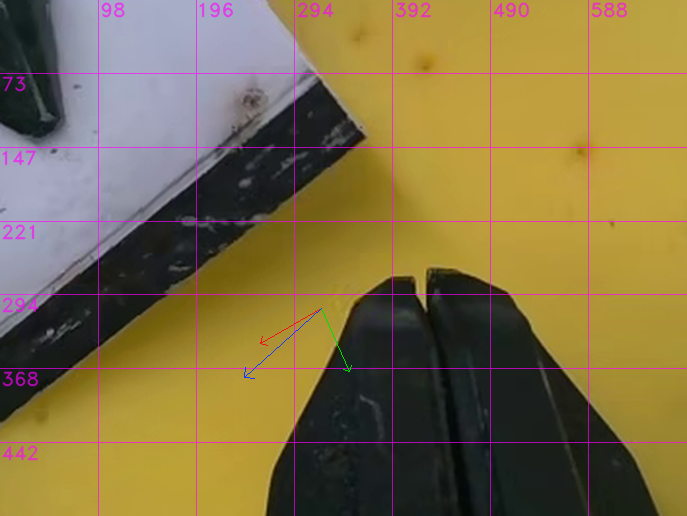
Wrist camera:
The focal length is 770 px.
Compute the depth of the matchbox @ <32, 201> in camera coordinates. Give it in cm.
11.8
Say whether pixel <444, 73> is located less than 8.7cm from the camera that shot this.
Nope.
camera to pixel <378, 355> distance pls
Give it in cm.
7.7
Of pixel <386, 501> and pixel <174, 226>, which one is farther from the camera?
pixel <174, 226>
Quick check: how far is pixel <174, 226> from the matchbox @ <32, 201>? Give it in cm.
2.4
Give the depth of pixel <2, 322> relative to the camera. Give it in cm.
12.0
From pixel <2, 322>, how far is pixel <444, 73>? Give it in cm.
8.7
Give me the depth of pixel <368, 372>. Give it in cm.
7.4
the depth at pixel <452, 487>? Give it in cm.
6.5
